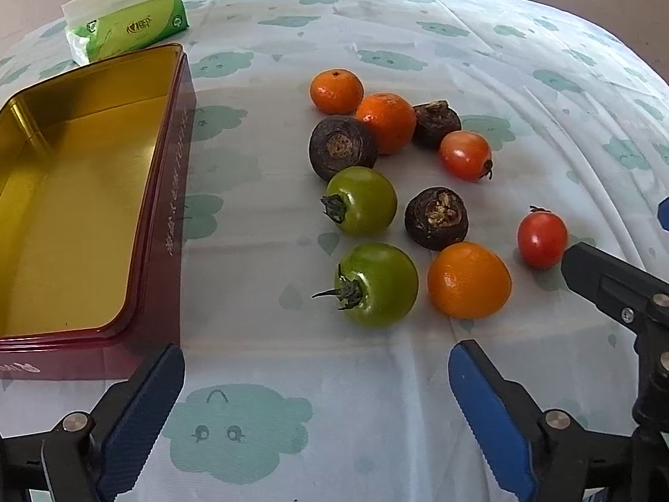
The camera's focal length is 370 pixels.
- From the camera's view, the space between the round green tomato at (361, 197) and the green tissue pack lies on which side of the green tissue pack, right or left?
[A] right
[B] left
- [A] right
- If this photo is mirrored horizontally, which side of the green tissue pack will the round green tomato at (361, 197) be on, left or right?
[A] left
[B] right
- [A] left
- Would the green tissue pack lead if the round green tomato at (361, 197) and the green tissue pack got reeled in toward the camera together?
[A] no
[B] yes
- [A] no
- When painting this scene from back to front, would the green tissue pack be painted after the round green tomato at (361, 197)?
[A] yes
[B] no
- [B] no
